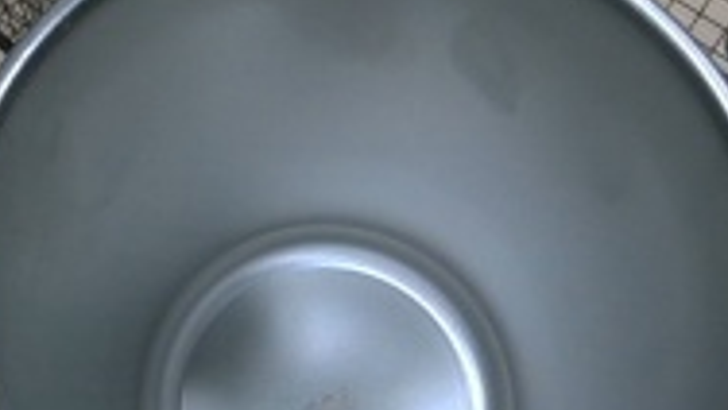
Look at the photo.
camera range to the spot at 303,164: 0.115 m
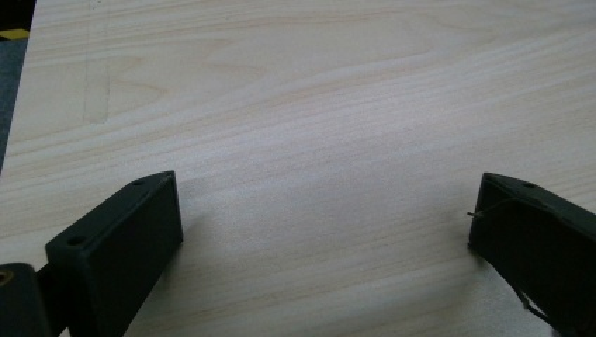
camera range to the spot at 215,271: 0.099 m
